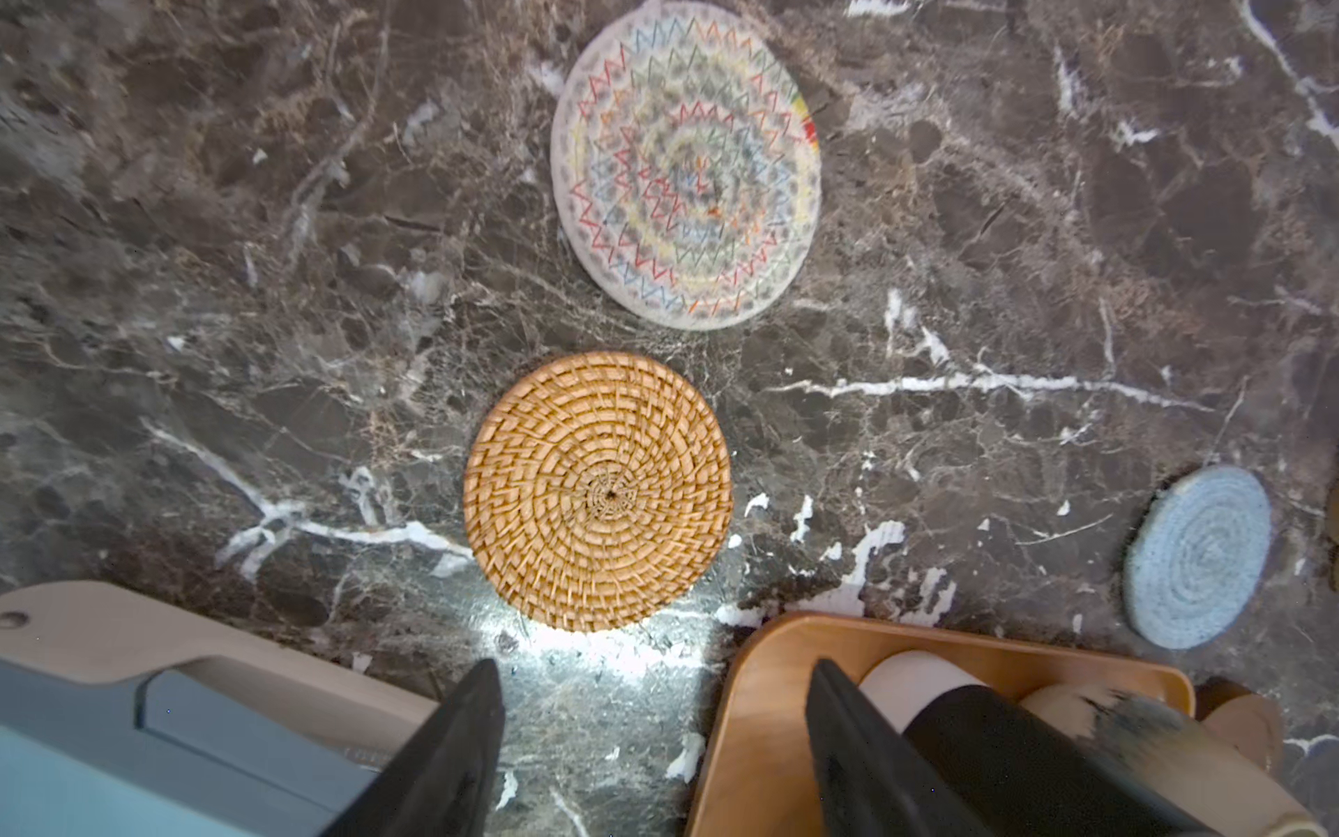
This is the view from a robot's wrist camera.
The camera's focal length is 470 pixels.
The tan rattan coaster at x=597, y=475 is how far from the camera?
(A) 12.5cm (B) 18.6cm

(B) 18.6cm

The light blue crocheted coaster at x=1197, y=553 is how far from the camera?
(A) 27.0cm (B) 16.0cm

(A) 27.0cm

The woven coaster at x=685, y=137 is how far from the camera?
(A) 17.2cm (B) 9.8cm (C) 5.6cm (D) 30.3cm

(A) 17.2cm

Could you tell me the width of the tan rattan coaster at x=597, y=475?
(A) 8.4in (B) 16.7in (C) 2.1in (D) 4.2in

(D) 4.2in

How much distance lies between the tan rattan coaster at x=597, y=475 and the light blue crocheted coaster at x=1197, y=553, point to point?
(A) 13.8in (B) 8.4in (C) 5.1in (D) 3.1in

(A) 13.8in

